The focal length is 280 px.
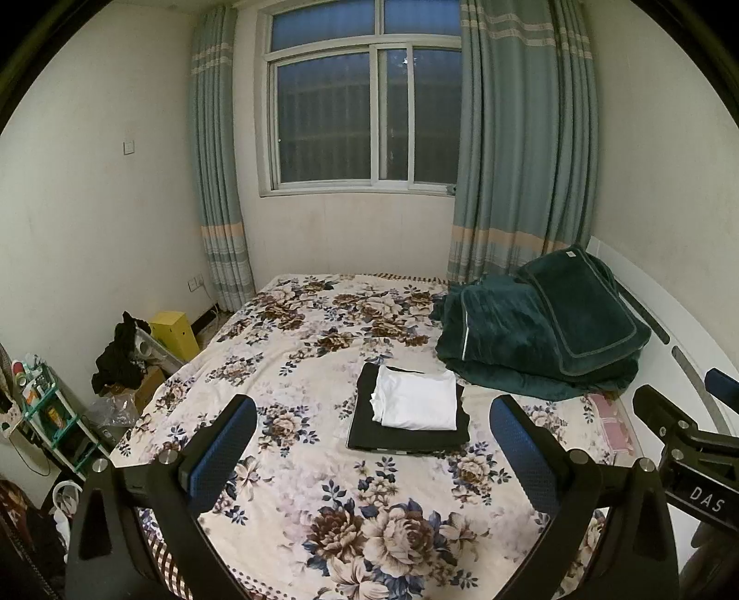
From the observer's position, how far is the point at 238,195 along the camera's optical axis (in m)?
1.747

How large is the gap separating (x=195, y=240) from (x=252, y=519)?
1973 millimetres

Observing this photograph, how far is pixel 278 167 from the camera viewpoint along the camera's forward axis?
5.794ft

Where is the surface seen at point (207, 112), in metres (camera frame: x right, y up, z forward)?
(-1.068, 1.310, 1.302)

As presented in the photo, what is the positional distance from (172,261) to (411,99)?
1.941 metres

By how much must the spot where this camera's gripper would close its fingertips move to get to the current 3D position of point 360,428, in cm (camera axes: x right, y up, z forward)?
(-2.7, -26.6, 56.9)

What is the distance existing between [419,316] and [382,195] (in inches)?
32.33

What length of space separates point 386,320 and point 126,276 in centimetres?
160.1

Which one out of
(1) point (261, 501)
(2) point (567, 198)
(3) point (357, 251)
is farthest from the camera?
(3) point (357, 251)

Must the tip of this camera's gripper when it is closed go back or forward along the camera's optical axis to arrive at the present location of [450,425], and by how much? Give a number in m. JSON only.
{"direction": "forward", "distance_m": 0.540}

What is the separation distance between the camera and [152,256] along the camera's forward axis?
146.8 centimetres

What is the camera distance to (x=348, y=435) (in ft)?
2.290

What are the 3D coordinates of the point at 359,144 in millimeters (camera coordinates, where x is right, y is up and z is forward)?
(-70, 1090, 1633)

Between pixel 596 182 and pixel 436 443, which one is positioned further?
pixel 596 182

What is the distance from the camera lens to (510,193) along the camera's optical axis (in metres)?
1.397

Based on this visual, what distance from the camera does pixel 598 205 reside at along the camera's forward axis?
121.1 centimetres

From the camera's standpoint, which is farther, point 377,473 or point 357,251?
point 357,251

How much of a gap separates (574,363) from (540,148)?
3.998 ft

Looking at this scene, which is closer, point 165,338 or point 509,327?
point 509,327

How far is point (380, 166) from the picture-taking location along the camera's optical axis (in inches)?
65.89

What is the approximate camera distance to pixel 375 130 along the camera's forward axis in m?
1.558

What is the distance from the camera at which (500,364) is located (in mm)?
913

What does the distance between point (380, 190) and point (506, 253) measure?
0.858 metres

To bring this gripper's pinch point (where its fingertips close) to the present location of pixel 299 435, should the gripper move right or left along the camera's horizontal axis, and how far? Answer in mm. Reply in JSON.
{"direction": "left", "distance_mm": 201}

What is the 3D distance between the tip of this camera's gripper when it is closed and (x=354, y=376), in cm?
85.6

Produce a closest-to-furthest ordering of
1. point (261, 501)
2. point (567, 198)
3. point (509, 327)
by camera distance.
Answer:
point (261, 501), point (509, 327), point (567, 198)

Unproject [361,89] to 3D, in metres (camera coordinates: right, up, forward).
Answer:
(-0.055, 1.441, 1.443)
